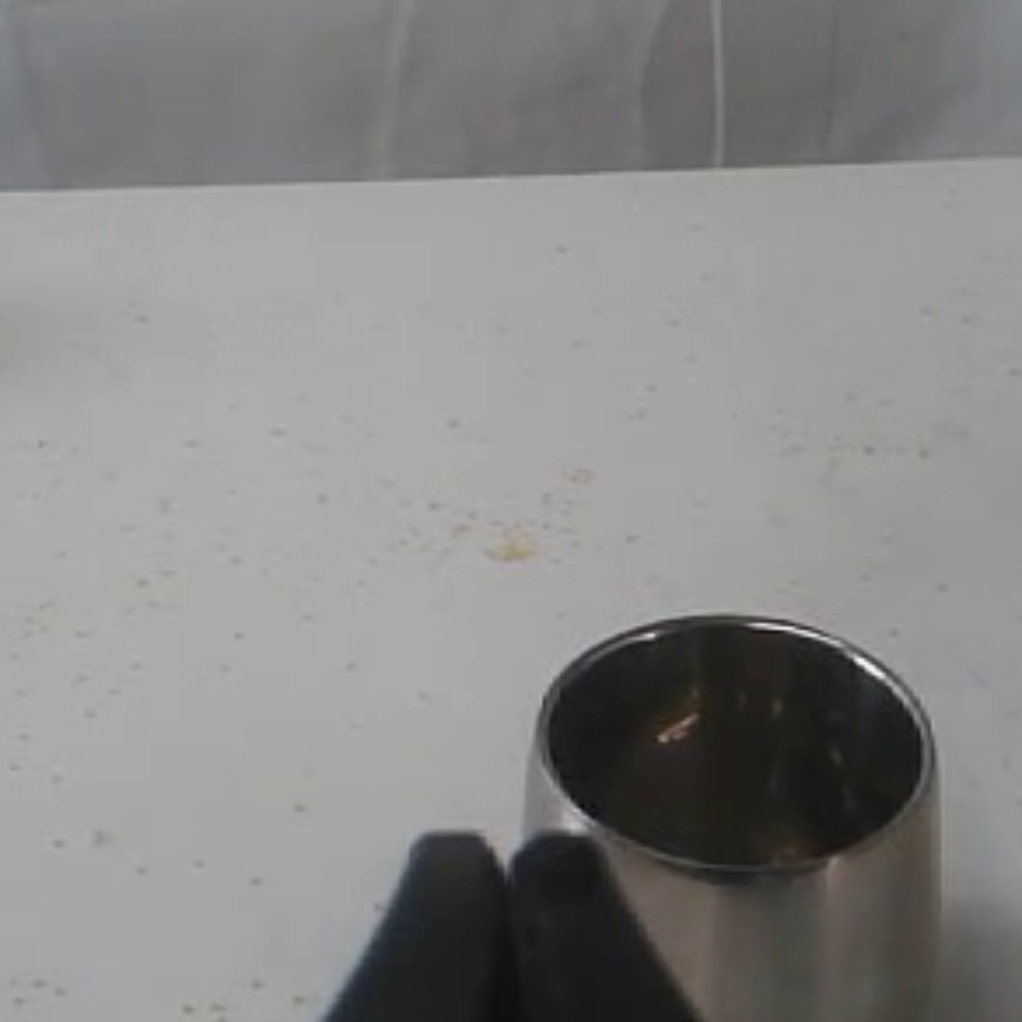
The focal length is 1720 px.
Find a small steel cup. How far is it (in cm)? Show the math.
Location: (747, 768)
Opposite edges: (613, 638), (925, 998)
Apparent span = sqrt((925 - 613)**2 + (998 - 638)**2) = 476 px
Physical span ~ 8.4 cm
Distance from the camera = focal length * physical span / apparent span = 1720 * 8.4 / 476 = 30.4 cm
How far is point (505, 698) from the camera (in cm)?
41.5
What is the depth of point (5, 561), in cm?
47.7
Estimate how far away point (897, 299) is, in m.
0.604
